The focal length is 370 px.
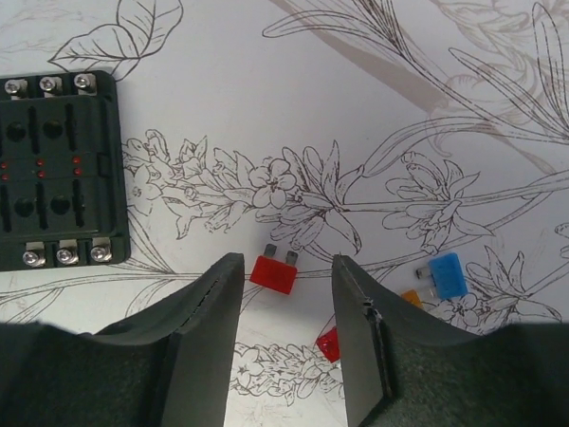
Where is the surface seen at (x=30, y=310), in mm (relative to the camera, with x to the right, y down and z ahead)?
(-118, 45, 174)

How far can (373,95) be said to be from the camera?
0.537 ft

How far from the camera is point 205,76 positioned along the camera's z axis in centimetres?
16.7

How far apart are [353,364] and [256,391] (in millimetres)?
86

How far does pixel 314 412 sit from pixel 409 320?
11.2cm

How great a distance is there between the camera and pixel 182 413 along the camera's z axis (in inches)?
2.77

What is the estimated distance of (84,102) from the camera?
15.0cm

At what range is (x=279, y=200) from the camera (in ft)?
0.548

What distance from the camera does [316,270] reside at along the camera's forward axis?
167 mm

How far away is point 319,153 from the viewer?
166 mm

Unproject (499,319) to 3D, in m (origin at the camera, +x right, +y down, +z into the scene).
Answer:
(0.097, 0.048, 0.164)

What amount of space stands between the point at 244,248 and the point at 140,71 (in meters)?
0.092

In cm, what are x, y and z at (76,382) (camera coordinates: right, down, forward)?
(-2.3, 1.9, 4.1)

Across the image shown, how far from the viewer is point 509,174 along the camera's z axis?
0.162 meters

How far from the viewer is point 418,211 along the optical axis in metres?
0.164

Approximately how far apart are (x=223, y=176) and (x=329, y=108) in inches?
2.21

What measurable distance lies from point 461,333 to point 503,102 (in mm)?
129
